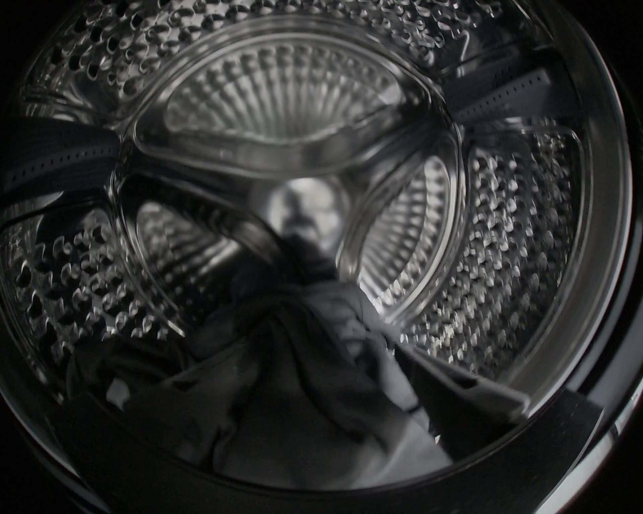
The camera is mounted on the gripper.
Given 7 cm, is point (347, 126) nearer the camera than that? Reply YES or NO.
NO.
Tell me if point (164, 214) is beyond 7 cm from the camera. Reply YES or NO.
YES.
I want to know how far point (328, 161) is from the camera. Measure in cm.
15 cm.
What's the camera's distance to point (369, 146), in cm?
16 cm.
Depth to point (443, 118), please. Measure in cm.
16 cm.
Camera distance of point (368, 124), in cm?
15 cm.
